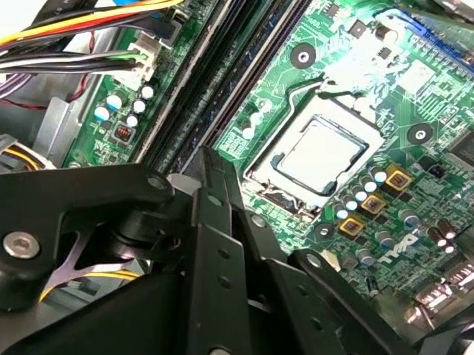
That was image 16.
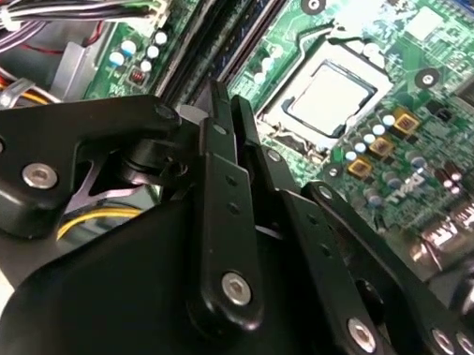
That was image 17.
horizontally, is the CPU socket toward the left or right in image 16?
Right.
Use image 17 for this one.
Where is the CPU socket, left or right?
Right.
